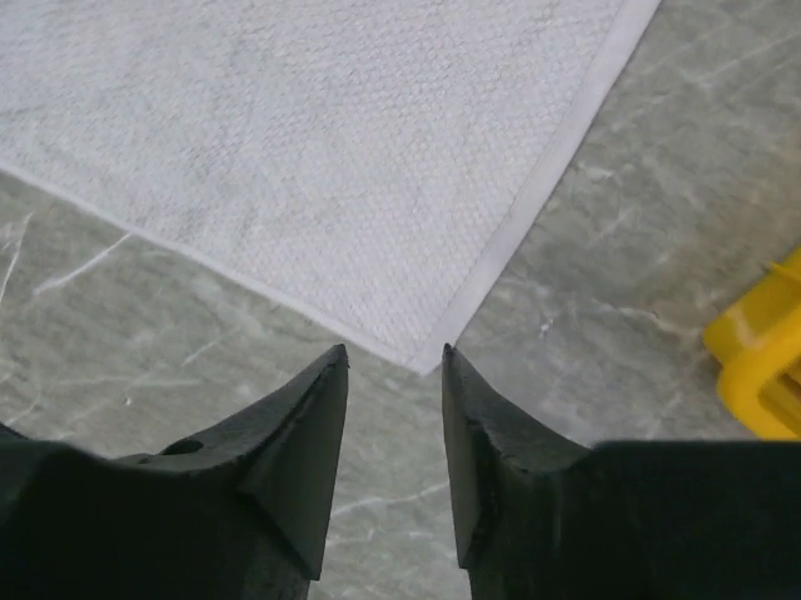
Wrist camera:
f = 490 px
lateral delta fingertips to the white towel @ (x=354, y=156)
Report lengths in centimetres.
That's 2.4 centimetres left.

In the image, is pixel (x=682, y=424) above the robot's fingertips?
No.

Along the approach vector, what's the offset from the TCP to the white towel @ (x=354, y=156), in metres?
About 0.131 metres, forward only.

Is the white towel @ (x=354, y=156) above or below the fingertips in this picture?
In the picture, the white towel @ (x=354, y=156) is above the fingertips.

